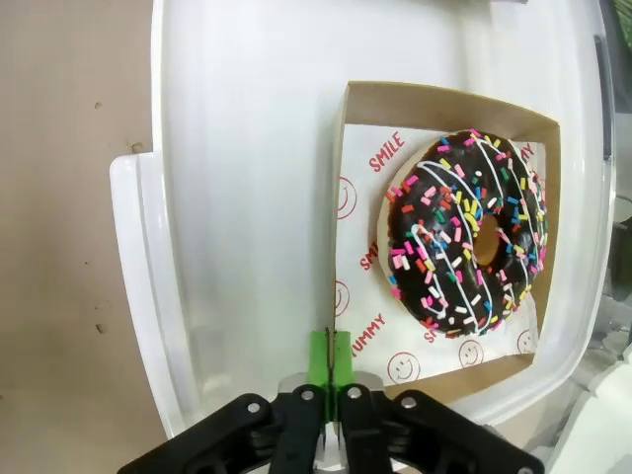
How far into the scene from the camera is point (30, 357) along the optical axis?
0.133 m

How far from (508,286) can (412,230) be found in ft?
0.194

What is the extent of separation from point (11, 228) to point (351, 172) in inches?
6.09

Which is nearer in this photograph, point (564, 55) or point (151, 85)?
point (151, 85)

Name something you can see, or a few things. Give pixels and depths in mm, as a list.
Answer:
- white display tray (237,198): 137 mm

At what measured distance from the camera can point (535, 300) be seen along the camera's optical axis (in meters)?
0.180

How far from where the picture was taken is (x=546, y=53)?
6.38 inches

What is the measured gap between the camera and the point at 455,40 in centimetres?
14.7

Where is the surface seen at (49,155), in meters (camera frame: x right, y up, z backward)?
(-0.108, 0.039, -0.118)

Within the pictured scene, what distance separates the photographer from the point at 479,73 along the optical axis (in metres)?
0.154

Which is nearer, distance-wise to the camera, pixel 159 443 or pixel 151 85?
pixel 151 85

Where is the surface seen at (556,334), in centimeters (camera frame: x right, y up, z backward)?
(18.6, -6.5, -22.3)

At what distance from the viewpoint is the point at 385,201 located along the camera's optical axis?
0.471 ft

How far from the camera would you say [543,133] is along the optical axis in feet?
0.522

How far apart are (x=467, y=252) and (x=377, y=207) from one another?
1.70 inches

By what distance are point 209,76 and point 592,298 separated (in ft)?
0.937

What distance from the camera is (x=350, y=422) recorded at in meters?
0.087

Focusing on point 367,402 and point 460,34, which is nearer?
point 367,402
